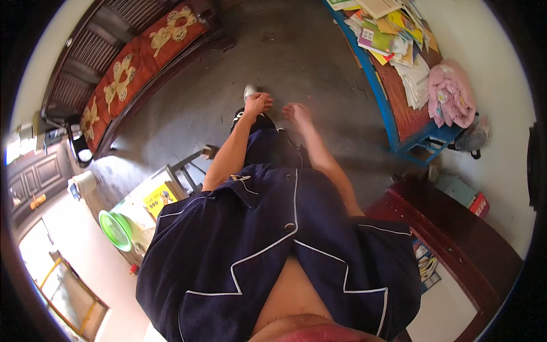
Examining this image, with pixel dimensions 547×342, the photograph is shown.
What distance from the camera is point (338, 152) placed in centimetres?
138.9

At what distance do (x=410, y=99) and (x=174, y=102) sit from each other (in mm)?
1686

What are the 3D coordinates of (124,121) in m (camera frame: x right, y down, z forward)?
(-1.362, -0.420, 1.102)

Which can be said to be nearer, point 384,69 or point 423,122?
point 384,69

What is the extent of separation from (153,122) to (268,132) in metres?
1.205

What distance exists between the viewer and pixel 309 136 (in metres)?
0.487

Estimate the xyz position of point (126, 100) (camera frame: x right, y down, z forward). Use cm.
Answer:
(-108.5, -49.5, 86.4)

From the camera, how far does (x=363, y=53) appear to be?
29.73 inches

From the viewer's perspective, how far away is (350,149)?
1.367m

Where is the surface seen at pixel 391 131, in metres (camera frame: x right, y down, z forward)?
(0.725, -0.224, 0.886)

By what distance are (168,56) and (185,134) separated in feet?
2.199

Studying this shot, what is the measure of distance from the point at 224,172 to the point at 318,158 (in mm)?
239

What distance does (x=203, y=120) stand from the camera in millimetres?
1287

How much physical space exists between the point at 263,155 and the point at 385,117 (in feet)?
2.810

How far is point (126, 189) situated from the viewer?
138.5cm

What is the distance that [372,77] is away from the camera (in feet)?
2.635

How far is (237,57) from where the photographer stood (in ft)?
3.732

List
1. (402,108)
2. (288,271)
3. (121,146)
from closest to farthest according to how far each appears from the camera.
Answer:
1. (288,271)
2. (402,108)
3. (121,146)

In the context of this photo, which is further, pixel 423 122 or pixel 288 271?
pixel 423 122

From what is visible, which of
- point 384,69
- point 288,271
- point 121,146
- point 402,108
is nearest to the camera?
point 288,271

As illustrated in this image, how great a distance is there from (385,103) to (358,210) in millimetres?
838

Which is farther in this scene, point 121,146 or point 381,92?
point 121,146

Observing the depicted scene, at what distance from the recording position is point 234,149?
1.388 feet
